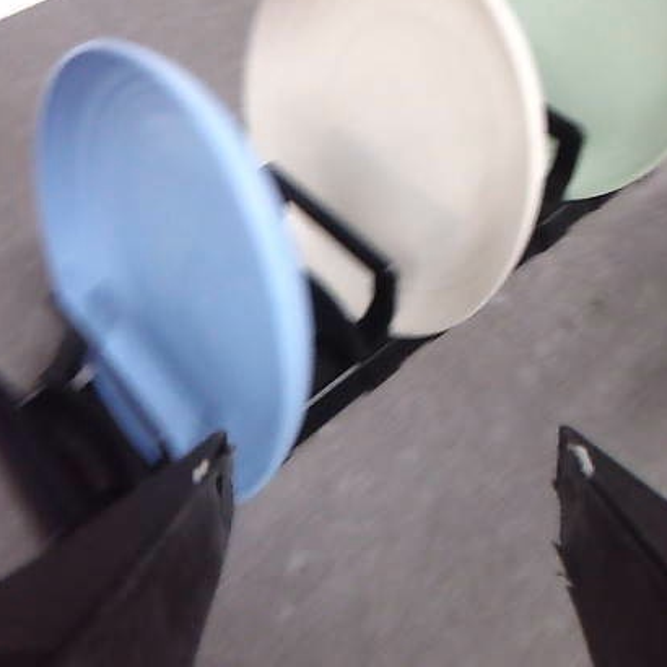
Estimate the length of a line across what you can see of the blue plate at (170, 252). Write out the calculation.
True span ≈ 19.2 cm
Edges: (102, 42), (246, 496)
Apparent span = √((246 − 102)² + (496 − 42)²) = 476 px
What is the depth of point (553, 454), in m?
0.383
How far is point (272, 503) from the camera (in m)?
0.370
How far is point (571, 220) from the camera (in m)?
0.471
